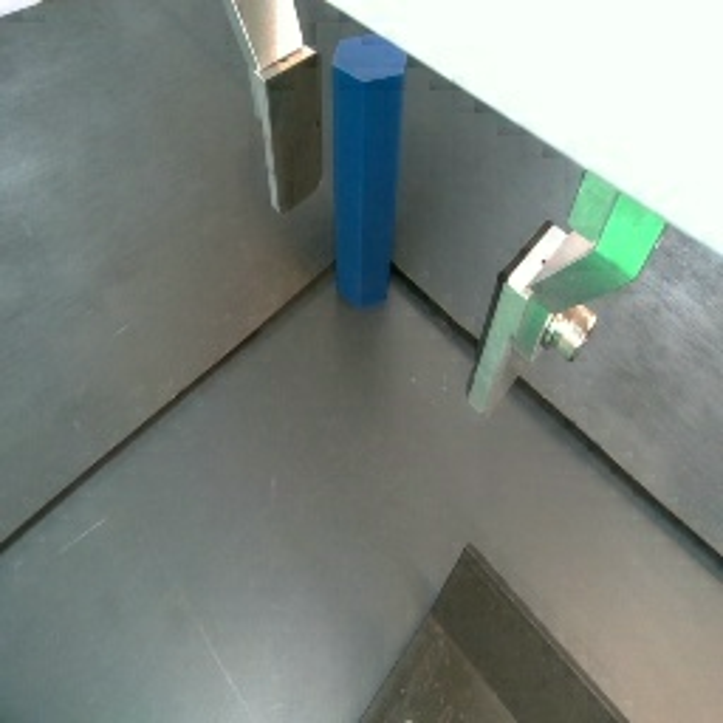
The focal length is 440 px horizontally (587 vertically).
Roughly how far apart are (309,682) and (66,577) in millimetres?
161

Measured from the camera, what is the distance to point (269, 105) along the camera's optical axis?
0.138m

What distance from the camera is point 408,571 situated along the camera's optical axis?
27.9 centimetres

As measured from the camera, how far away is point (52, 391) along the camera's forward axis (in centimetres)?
28.7

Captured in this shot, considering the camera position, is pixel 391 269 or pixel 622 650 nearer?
pixel 622 650

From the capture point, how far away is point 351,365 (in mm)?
353

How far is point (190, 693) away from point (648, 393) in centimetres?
31.8

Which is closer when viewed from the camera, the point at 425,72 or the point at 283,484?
the point at 283,484

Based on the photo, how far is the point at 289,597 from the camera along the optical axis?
271mm

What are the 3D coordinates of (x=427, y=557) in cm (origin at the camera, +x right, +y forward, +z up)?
(4.8, 28.3, -9.3)

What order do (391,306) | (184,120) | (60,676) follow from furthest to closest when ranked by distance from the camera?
(391,306), (184,120), (60,676)

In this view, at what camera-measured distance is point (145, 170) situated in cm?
31.2

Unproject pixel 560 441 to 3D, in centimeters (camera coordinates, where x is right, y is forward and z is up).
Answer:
(15.2, 32.3, -4.3)

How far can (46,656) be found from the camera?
254mm

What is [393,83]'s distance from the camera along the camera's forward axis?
0.269 meters

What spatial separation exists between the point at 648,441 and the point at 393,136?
228 millimetres

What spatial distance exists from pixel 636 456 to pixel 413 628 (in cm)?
17.4

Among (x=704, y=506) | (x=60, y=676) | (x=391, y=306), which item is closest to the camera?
(x=60, y=676)

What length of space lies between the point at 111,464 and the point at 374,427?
7.39 inches

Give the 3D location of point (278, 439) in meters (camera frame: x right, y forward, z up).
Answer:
(-0.054, 0.322, -0.041)

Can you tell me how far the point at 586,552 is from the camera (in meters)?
0.285

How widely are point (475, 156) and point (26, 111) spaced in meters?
0.317

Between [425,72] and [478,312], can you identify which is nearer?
[478,312]
